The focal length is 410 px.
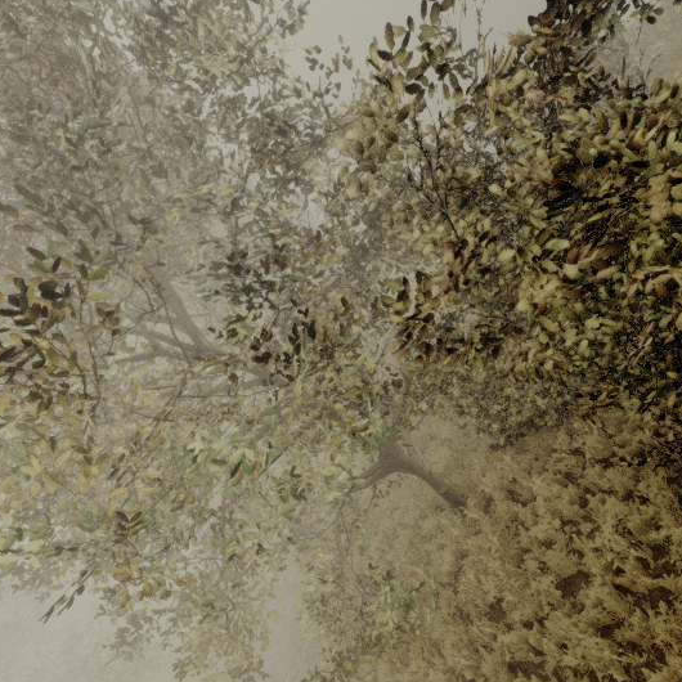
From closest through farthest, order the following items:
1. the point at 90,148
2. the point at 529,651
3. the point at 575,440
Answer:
1. the point at 90,148
2. the point at 529,651
3. the point at 575,440

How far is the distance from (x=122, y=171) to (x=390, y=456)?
6488 mm

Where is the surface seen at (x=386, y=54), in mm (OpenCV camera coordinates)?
(286, -1709, 2567)

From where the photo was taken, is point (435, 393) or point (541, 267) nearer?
point (541, 267)

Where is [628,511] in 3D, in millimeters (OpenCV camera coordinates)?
(4171, 2473, 5600)

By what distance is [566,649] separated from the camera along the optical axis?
541cm

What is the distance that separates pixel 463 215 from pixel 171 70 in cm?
347

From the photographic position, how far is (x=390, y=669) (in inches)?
304

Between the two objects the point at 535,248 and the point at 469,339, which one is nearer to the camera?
the point at 535,248

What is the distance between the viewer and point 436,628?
22.2ft

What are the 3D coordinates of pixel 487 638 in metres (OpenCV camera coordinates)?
(2.41, 4.88, 6.34)

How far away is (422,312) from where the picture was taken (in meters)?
2.87

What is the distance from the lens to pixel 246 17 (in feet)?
15.1

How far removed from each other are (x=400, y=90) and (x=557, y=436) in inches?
285

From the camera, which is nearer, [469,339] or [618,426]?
[469,339]

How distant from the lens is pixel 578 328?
305cm

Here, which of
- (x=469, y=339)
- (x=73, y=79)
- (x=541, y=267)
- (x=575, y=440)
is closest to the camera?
(x=541, y=267)

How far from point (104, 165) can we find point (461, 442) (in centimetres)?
920

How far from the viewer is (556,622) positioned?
5609 mm

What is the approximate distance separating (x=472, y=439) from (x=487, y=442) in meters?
0.48

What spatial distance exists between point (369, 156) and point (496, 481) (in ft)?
23.0

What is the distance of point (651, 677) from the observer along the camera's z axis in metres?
4.29

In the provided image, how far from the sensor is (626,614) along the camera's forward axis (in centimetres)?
488
